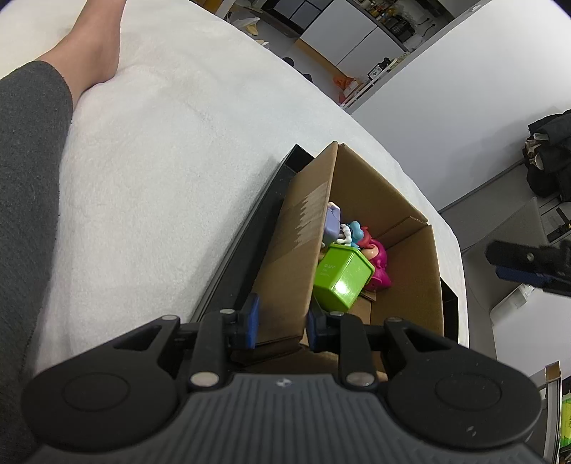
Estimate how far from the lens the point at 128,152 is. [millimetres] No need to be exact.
212 mm
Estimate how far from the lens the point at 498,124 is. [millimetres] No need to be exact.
1066 mm
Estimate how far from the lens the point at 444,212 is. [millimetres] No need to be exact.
1607 mm
